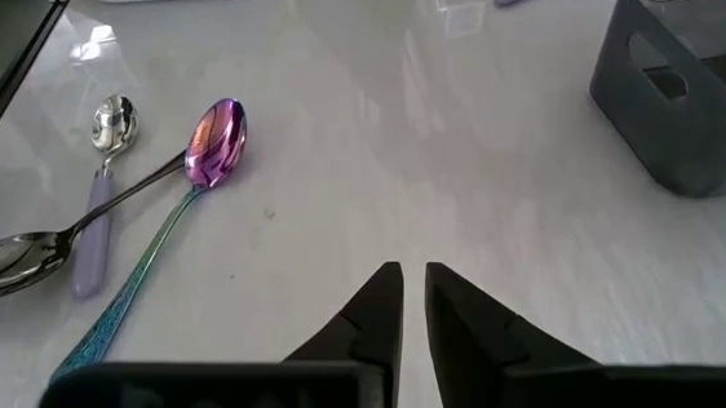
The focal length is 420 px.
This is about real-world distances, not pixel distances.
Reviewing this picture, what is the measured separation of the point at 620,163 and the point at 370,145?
0.175m

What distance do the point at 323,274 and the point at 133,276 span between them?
114mm

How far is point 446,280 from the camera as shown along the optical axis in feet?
0.302

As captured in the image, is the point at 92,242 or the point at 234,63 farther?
the point at 234,63

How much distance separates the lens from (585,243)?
24.9 centimetres

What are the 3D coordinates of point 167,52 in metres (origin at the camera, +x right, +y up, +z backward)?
(-0.183, 0.142, -0.398)

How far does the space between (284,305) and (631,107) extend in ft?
0.852

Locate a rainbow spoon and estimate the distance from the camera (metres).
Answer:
(208, 149), 0.285 metres

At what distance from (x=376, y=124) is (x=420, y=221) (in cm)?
9.3

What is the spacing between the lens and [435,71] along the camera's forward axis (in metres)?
0.354

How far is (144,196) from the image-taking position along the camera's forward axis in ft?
0.962

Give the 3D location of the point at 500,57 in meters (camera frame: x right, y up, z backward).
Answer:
(0.119, 0.126, -0.360)

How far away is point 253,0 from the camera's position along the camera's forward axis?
443 millimetres

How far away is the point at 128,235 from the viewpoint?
10.80 inches

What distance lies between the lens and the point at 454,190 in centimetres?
27.9

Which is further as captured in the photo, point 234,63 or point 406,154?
point 234,63

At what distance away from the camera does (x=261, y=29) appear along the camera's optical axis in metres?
0.409

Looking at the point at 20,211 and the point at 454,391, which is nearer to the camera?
the point at 454,391
